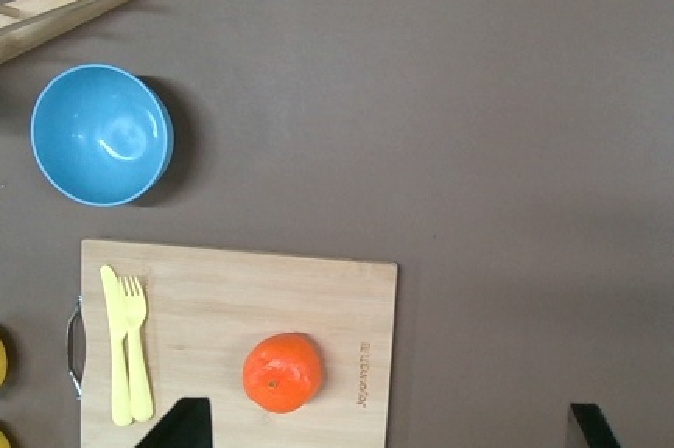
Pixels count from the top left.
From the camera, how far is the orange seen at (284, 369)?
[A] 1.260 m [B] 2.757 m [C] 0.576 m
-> C
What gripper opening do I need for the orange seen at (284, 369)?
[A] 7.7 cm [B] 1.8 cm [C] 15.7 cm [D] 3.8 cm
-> A
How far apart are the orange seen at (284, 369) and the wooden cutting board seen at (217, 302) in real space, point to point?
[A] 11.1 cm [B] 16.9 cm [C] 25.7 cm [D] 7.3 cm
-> A
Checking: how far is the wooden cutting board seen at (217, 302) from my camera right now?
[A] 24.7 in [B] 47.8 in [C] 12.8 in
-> A
